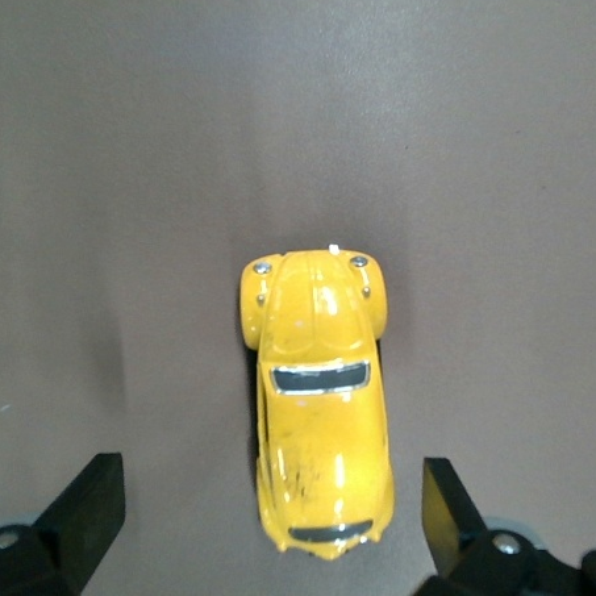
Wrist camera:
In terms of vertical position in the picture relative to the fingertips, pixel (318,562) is further down.
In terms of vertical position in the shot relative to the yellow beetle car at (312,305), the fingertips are further down.
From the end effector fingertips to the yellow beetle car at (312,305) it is 5.6 cm.
